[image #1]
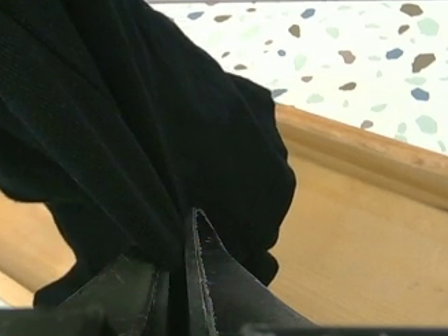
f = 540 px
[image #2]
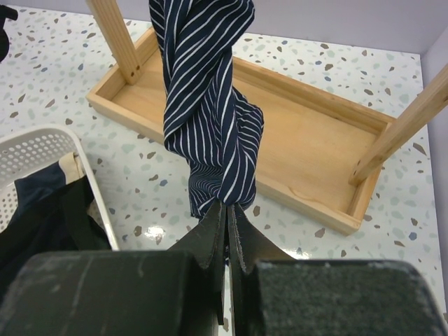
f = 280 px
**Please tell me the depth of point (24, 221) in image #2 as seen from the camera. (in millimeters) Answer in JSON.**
{"value_mm": 419}

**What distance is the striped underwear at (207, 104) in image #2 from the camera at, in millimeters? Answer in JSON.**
{"value_mm": 180}

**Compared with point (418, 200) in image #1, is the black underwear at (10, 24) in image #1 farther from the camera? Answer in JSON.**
{"value": false}

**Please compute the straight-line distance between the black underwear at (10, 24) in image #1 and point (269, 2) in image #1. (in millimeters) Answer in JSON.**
{"value_mm": 504}

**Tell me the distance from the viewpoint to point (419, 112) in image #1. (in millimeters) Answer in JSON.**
{"value_mm": 455}

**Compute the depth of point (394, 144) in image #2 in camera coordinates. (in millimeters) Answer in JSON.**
{"value_mm": 369}

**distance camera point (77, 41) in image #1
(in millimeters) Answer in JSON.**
{"value_mm": 105}

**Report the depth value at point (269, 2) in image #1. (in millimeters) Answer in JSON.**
{"value_mm": 568}

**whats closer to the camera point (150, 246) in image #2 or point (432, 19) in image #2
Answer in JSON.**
{"value": "point (150, 246) in image #2"}

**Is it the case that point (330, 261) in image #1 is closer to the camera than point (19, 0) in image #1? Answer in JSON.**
{"value": false}

